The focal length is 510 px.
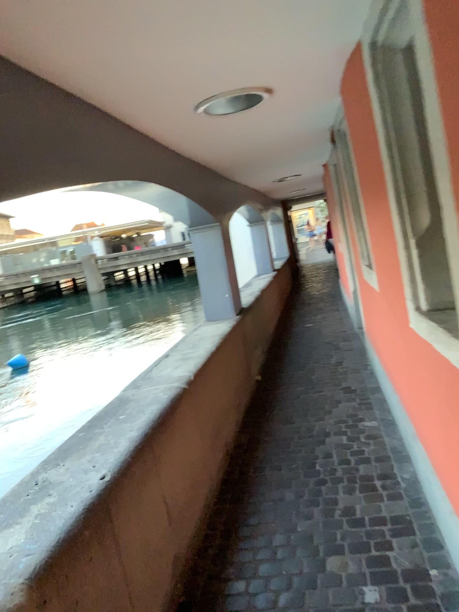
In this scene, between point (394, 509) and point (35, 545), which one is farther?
point (394, 509)

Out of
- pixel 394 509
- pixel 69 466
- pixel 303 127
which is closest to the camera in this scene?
pixel 69 466

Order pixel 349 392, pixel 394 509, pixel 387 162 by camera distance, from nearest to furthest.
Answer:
pixel 387 162
pixel 394 509
pixel 349 392

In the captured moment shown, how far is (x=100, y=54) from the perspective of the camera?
1631 millimetres

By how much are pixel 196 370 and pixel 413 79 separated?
1892 mm

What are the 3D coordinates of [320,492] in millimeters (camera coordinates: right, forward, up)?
(471, 2611, -989)

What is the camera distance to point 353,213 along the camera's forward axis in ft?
14.1

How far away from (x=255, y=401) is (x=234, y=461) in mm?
1033

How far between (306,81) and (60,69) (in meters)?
1.18

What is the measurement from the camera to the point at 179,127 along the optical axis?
276 cm

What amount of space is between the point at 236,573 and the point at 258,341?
2.91 metres

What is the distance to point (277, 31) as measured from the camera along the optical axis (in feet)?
5.74

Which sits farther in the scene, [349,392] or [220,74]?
[349,392]

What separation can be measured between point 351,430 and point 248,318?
1.75 m

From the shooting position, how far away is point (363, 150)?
2500 millimetres

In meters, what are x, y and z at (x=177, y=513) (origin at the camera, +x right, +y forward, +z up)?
(-0.22, 2.21, -0.93)

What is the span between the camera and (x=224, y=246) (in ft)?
15.2

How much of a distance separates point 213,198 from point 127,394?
208 cm

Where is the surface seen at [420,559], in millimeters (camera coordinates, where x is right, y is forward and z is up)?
(760, 2014, -1027)

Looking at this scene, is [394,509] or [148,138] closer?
[394,509]

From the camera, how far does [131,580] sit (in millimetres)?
1716

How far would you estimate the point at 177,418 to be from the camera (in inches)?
95.2

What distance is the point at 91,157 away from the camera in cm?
201
